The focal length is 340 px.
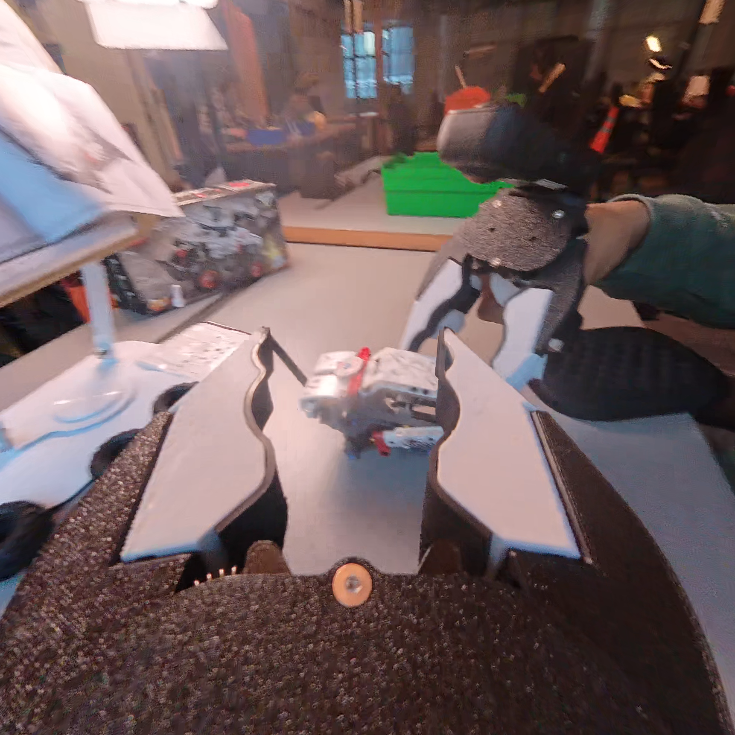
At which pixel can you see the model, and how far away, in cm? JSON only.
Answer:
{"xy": [369, 392], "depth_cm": 23.8}

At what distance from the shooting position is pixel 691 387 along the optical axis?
1.060 ft

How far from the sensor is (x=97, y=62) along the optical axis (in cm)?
50.3

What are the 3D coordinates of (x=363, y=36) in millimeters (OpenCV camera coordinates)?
(-53, -3716, 3852)

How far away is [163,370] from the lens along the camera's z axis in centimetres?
40.4

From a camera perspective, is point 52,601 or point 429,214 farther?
point 429,214

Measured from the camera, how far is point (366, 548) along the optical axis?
0.777 feet

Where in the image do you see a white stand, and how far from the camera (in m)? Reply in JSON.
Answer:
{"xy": [99, 308], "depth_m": 0.372}

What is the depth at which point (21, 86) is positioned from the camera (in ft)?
0.907

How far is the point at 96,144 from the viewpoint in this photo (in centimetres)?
32.3

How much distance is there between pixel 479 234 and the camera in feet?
0.819

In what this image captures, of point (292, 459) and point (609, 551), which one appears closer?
point (609, 551)

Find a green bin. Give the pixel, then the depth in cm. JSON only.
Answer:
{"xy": [431, 188], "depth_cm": 72.7}

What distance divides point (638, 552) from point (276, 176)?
1229mm

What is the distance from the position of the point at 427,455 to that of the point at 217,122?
0.744m

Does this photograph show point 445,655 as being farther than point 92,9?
No

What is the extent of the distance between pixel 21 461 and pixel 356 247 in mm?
616

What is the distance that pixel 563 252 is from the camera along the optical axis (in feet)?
0.701

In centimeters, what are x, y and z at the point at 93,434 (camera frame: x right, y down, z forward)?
(-26.5, 6.4, 32.8)

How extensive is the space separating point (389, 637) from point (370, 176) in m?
1.315
